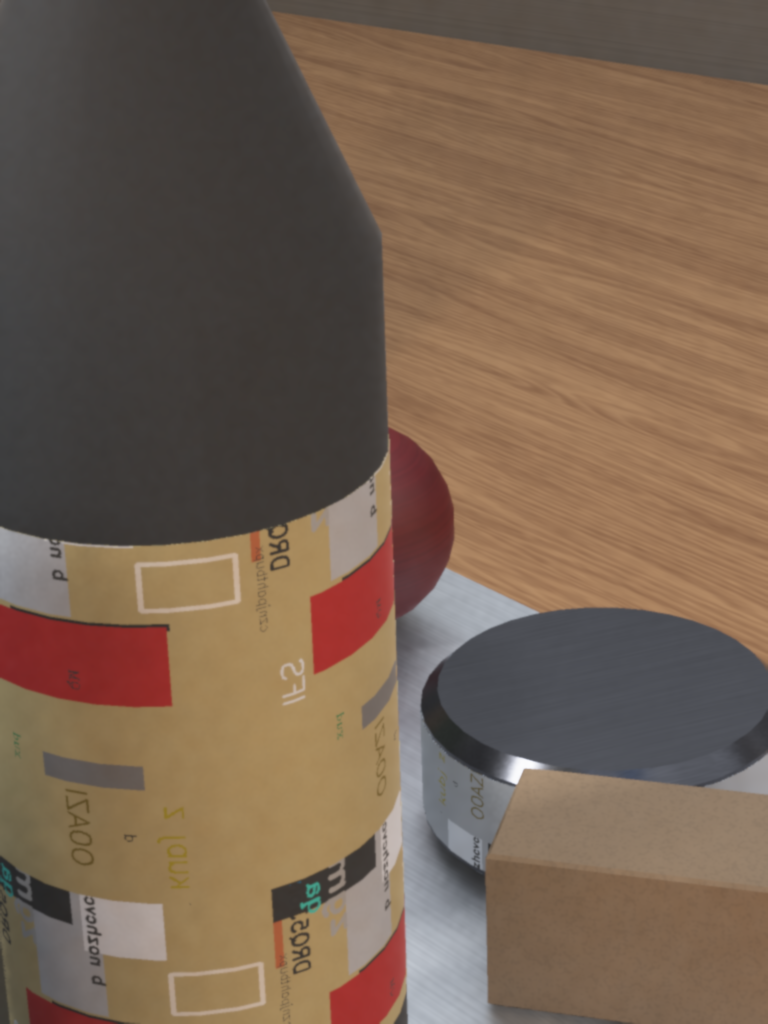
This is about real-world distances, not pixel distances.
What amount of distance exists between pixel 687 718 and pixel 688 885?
0.226ft

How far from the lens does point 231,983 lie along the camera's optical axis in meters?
0.429

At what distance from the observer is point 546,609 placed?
244.4 cm

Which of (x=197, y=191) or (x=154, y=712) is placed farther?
(x=154, y=712)

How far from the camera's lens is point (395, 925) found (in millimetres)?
455

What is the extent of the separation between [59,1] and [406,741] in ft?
0.956

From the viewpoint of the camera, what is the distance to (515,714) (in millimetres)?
572

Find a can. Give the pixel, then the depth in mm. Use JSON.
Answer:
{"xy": [586, 713], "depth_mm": 571}

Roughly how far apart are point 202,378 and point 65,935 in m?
0.107

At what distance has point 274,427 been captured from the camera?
0.391 metres

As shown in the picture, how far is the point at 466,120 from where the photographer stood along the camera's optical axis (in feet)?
12.933

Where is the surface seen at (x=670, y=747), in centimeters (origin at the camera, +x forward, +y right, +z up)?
(55.7, 6.3, -5.2)

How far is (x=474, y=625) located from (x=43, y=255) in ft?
1.061

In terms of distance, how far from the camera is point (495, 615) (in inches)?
27.21

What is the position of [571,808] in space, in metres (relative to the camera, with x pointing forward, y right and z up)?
(0.530, 0.039, -0.062)

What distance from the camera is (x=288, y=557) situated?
401mm

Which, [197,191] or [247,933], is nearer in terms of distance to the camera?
[197,191]
